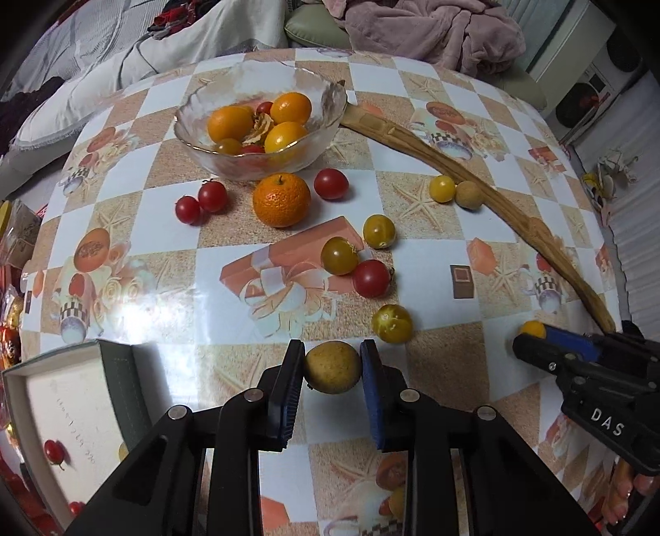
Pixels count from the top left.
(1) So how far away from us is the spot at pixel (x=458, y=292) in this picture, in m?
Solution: 0.168
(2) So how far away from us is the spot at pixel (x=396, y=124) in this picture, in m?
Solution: 0.202
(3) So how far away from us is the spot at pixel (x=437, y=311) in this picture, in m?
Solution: 0.162
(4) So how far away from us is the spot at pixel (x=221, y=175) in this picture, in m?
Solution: 0.153
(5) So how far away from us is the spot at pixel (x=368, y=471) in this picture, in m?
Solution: 0.128
